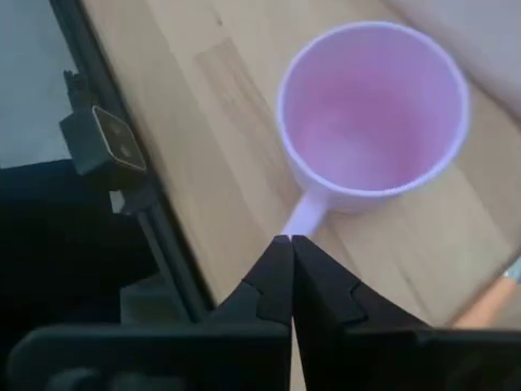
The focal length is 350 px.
Is the lilac cup at (x=375, y=113) left or right of the robot hand? Right.
In the approach direction, what's the distance between the fingertips and the lilac cup at (x=375, y=113)? Roughly 0.135 m.
As seen by the hand camera, should the hand move up or down to line up on the lilac cup at (x=375, y=113)? Up.
